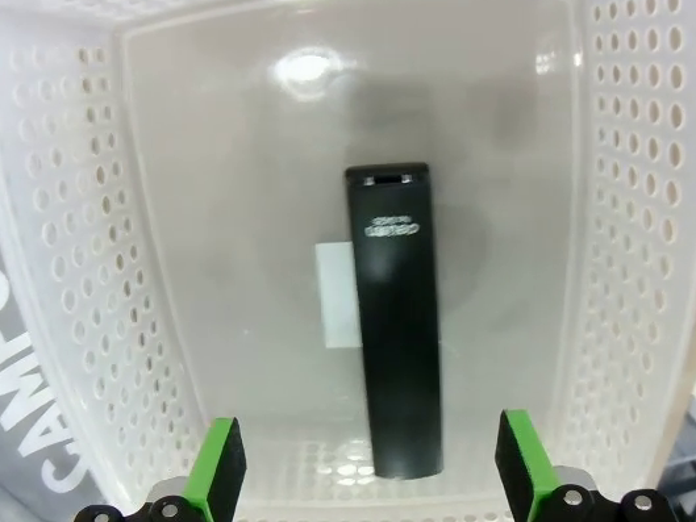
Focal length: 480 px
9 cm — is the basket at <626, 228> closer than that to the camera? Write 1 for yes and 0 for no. 0
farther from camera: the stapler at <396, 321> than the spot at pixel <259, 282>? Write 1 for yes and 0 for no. 0
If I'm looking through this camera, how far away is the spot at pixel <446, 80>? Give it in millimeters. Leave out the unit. 171
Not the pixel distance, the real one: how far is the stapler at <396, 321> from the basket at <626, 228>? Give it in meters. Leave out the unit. 0.091
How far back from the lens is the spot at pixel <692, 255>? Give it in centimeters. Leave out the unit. 11.5
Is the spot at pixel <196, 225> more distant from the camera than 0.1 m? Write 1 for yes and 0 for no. 1
